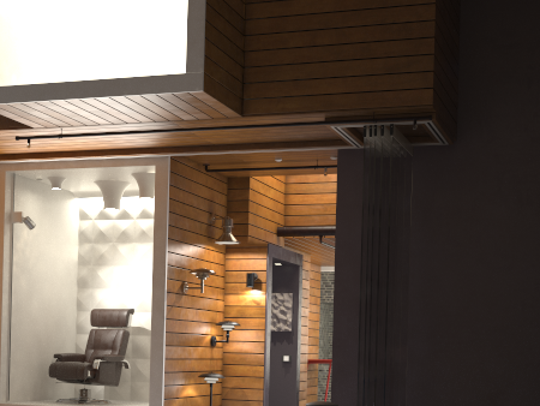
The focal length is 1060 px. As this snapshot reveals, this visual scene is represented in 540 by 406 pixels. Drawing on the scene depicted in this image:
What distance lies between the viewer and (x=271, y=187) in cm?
1311

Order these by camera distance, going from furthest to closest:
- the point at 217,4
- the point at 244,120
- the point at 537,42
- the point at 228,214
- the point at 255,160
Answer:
the point at 228,214, the point at 255,160, the point at 537,42, the point at 244,120, the point at 217,4

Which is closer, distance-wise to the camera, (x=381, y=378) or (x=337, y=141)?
(x=381, y=378)

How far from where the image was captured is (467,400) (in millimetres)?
9632

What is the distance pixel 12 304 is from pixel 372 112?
466 centimetres

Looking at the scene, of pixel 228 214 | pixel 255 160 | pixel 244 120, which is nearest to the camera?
pixel 244 120

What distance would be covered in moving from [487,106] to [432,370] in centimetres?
244

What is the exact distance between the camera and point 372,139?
29.8ft

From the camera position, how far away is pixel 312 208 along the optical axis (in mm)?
13442

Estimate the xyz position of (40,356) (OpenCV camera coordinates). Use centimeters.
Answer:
(-259, 171, 1176)

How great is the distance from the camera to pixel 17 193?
37.6 feet

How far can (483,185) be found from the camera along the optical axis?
9.87 m

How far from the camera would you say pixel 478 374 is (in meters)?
9.63

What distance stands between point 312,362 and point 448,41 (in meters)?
7.65

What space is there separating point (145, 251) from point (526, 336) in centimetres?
477

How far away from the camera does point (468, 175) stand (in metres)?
9.92

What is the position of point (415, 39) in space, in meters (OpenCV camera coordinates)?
(1.16, -1.29, 8.82)

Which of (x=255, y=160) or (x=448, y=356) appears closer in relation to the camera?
(x=448, y=356)

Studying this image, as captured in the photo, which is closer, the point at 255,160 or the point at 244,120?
the point at 244,120

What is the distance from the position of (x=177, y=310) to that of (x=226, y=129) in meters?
2.36

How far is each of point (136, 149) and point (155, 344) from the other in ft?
6.34

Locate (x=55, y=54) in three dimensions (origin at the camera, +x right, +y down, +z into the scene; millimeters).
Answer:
(-1959, -1341, 9899)

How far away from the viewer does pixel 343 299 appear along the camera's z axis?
33.2ft
